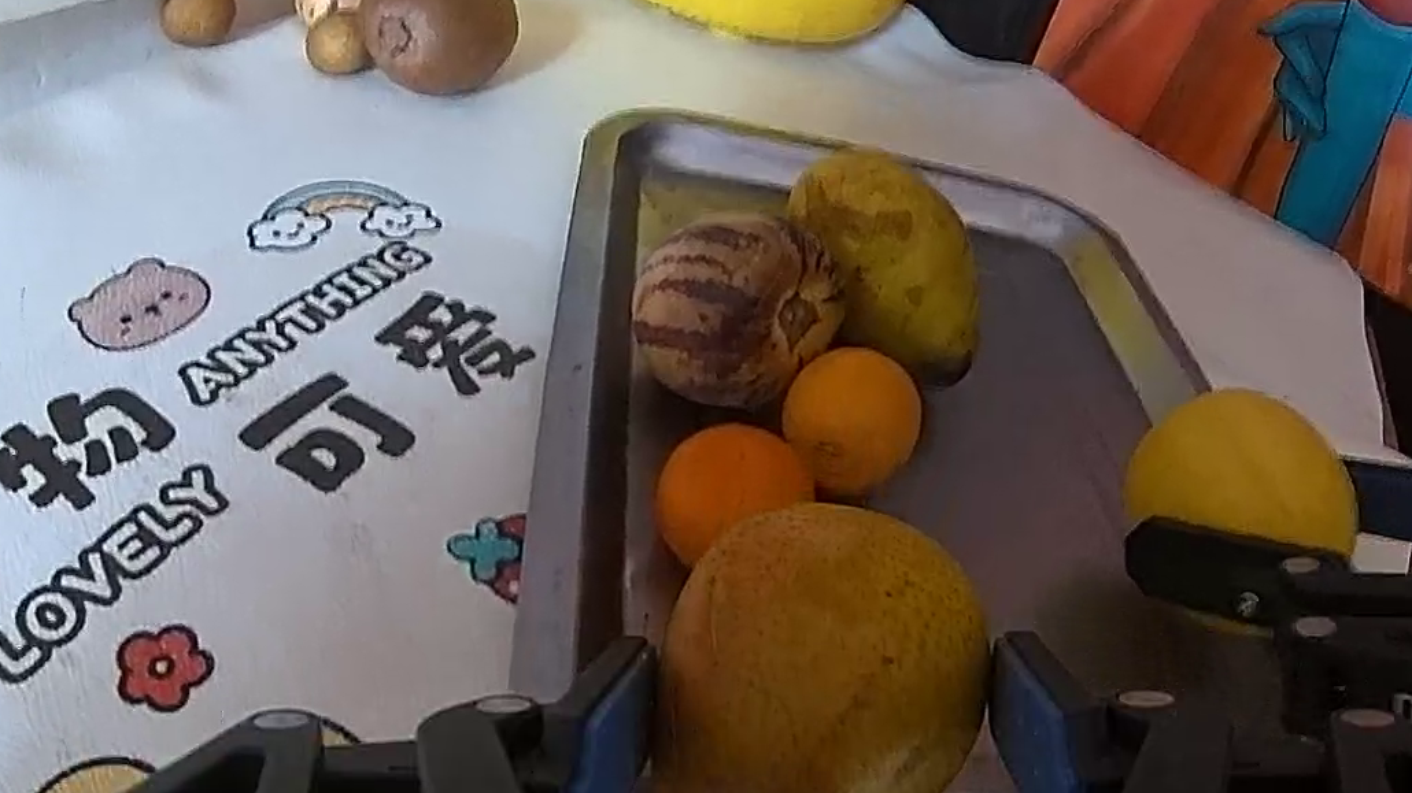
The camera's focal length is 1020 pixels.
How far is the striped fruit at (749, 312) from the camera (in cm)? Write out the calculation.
True size ~ 5.1 cm
Edge pixels: (632, 312), (842, 312)
Size in pixels = 842 - 632 = 210 px
Distance = focal length * true size / size in pixels = 1020 * 5.1 / 210 = 24.8 cm
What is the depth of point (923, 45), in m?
0.552
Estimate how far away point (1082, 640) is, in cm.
23.0
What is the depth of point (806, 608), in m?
0.136
